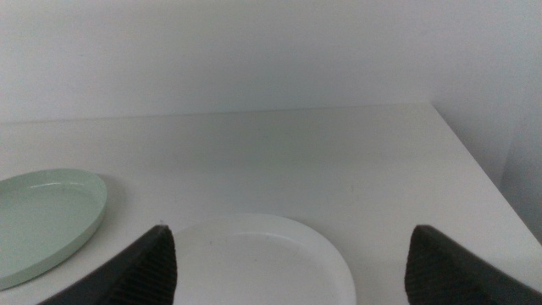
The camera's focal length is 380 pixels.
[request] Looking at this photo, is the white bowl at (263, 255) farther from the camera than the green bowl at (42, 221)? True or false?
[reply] False.
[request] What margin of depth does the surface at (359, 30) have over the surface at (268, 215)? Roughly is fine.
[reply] Around 20 cm.
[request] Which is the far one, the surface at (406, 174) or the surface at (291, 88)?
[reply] The surface at (291, 88).
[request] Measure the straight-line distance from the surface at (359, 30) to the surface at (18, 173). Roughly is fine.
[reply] Around 53 cm.
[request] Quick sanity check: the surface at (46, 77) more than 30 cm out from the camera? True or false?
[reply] True.
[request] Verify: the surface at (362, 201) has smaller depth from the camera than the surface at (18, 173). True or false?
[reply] True.
